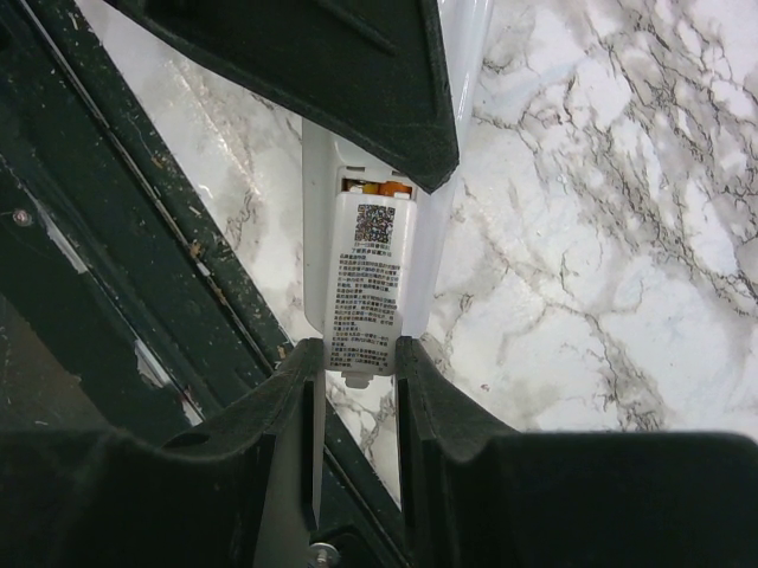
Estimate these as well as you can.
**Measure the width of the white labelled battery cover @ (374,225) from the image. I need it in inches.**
0.9 in

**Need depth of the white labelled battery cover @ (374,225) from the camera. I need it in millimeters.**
134 mm

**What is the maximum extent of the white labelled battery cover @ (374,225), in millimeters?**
54 mm

